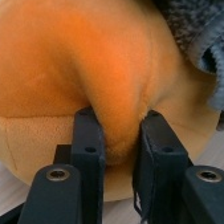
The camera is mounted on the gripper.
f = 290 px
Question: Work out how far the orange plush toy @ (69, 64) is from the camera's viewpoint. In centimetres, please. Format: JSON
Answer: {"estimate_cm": 9}

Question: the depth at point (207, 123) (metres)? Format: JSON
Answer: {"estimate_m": 0.12}

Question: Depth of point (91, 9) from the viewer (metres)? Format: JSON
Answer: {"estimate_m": 0.09}

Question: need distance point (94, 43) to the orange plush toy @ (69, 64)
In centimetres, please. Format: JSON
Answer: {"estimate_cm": 1}

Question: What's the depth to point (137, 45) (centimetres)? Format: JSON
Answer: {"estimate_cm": 9}

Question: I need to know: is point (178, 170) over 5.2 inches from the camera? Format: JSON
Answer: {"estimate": false}

